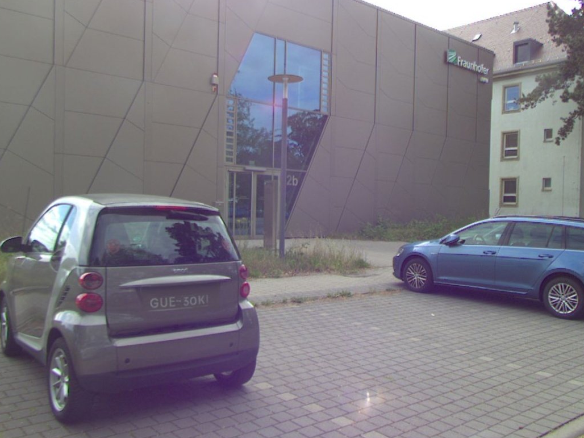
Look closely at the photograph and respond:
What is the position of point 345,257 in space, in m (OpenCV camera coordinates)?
(1.29, 0.88, 13.70)

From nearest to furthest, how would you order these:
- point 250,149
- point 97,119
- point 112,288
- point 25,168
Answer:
1. point 112,288
2. point 25,168
3. point 97,119
4. point 250,149

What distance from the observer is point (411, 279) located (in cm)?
1044

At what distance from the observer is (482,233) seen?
11.0 metres

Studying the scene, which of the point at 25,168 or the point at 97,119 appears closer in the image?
the point at 25,168

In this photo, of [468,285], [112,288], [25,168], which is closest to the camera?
[112,288]

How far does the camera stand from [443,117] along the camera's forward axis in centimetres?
2825

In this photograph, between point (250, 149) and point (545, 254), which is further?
point (250, 149)

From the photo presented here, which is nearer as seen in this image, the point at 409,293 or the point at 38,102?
the point at 409,293

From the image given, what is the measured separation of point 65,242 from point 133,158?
13.9 meters

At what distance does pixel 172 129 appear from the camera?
18.5m

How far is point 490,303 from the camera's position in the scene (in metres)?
9.37

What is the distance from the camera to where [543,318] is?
8264 millimetres

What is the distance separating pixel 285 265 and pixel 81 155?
314 inches

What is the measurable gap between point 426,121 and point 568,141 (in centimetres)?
1785

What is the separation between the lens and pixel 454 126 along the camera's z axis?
28851 millimetres

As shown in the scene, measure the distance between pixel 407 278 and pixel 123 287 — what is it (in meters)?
7.42

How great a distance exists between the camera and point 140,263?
13.2 feet

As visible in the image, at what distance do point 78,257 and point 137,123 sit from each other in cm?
1428

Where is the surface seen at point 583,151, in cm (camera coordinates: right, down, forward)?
(2014, -448, 3887)

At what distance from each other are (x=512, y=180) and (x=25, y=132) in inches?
1715

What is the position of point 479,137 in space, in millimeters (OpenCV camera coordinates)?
(10102, -4234, 30290)

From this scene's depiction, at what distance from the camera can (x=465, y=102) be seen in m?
29.4
